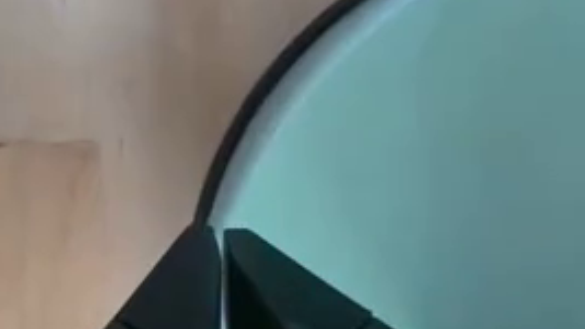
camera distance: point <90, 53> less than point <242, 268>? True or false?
False
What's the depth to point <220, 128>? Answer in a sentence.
From where the picture was taken, point <220, 128> is about 21.1 cm away.
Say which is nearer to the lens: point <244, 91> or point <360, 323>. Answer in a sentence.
Looking at point <244, 91> and point <360, 323>, what sits nearer the lens is point <360, 323>.
